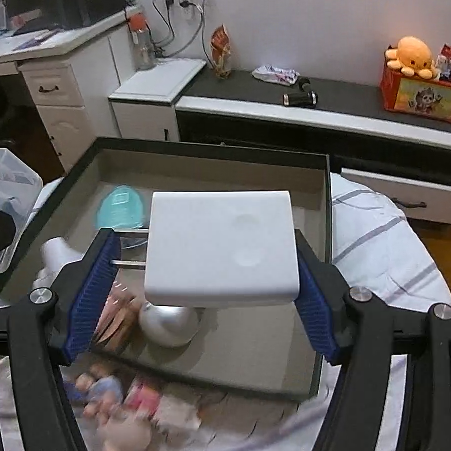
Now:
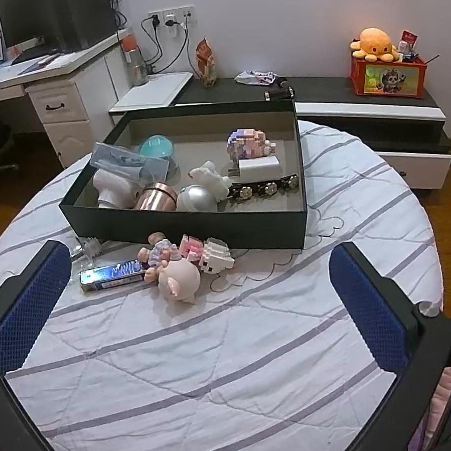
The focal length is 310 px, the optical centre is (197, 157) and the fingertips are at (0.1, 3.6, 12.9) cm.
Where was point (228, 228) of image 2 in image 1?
[199, 382]
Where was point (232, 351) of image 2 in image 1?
out of view
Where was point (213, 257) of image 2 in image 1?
[169, 423]
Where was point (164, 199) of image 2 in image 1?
[117, 309]
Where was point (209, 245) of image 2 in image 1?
[167, 402]
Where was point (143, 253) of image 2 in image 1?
[83, 382]
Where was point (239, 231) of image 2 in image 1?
[214, 384]
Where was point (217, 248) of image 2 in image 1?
[178, 408]
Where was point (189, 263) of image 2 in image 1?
[137, 423]
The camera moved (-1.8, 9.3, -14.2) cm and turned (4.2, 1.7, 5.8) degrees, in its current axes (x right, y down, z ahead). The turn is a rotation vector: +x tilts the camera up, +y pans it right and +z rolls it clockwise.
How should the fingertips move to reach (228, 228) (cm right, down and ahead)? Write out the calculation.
In image 1: (199, 382)
Lens distortion: too large to triangulate
Depth ≈ 29.7 cm
Right of the camera = (x - centre x) × depth / focal length = (228 - 197) × 29.7 / 310 = 3.0 cm
Down from the camera = (y - centre y) × depth / focal length = (228 - 157) × 29.7 / 310 = 6.8 cm
From the fingertips = (right, down, depth) - fingertips = (3.0, 6.8, 29.7) - (0.1, 3.6, 12.9) = (2.9, 3.2, 16.8) cm
Between the fingers? no
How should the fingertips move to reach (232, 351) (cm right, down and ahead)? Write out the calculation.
In image 1: out of view, so can't triangulate
Depth ≈ 22.2 cm
Right of the camera ≈ 2.9 cm
Down from the camera ≈ 16.3 cm
From the fingertips = (right, down, depth) - fingertips = (2.9, 16.3, 22.2) - (0.1, 3.6, 12.9) = (2.8, 12.7, 9.3) cm
Between the fingers? no
